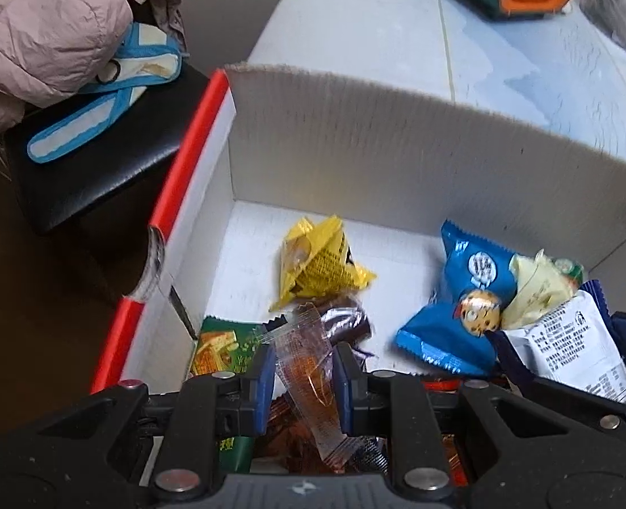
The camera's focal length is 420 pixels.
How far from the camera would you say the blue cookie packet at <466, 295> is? About 0.222 m
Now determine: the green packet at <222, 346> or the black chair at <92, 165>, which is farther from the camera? The black chair
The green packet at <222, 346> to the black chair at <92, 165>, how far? About 0.592 m
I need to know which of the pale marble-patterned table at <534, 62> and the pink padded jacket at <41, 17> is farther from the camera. The pink padded jacket
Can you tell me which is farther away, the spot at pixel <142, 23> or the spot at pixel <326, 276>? The spot at pixel <142, 23>
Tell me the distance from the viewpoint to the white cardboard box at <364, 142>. About 0.220 m
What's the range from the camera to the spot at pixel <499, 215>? About 0.248 m
